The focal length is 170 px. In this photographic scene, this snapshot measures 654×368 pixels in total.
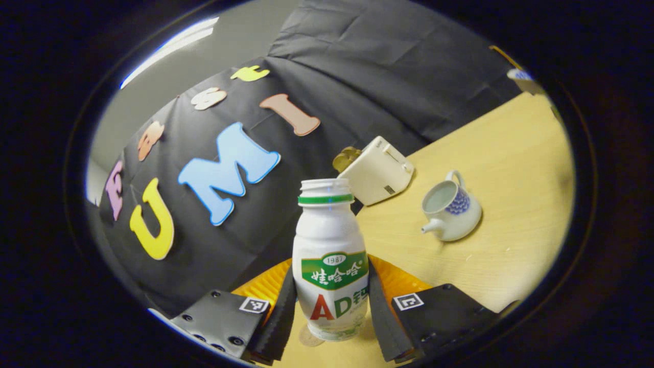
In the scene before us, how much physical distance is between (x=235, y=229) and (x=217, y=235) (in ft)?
0.267

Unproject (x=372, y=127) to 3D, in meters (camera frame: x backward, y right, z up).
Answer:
(-0.734, 0.221, 0.337)

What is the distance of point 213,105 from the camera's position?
577 millimetres

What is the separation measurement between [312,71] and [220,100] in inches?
22.20

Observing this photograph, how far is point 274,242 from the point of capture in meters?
0.526

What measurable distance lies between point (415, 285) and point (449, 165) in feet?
1.182

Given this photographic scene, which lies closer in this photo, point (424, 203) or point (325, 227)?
point (325, 227)

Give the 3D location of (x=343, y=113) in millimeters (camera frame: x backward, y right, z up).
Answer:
(-744, 79, 420)

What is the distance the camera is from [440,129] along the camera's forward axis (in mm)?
580

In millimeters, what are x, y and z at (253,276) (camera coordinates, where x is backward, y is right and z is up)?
(-466, -273, -371)

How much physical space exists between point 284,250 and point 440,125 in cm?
88.5

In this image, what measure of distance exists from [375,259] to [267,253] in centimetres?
50.4

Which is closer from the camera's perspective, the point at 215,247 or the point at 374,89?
the point at 215,247

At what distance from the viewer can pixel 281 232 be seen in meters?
0.543

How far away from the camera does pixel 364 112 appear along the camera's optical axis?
728mm

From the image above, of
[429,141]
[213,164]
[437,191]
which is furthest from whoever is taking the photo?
[429,141]

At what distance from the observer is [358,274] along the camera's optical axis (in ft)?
0.319

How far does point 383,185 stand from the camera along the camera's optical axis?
0.446 metres

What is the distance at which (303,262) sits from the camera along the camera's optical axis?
0.097 metres

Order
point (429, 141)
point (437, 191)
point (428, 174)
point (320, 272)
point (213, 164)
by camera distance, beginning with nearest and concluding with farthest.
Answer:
1. point (320, 272)
2. point (437, 191)
3. point (428, 174)
4. point (213, 164)
5. point (429, 141)

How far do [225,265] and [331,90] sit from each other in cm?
104.2

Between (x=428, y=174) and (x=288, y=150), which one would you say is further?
(x=288, y=150)

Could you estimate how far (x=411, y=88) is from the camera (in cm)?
49.8
